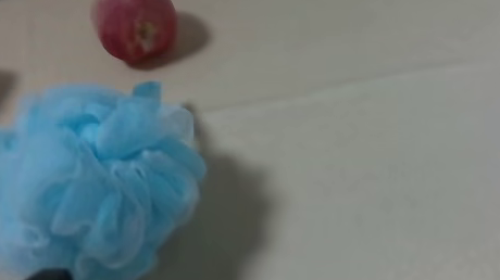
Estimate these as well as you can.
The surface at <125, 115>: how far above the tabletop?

Its height is 0.102 m.

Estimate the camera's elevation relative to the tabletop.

It's 0.384 m up.

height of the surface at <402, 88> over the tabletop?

Its height is 0.000 m.

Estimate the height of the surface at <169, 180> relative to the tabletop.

It's 0.070 m up.

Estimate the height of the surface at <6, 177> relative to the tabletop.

It's 0.099 m up.

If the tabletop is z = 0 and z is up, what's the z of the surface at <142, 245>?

Its height is 0.050 m.

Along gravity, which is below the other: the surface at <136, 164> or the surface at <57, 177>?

It's the surface at <136, 164>.

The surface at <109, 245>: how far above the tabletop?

Its height is 0.072 m.

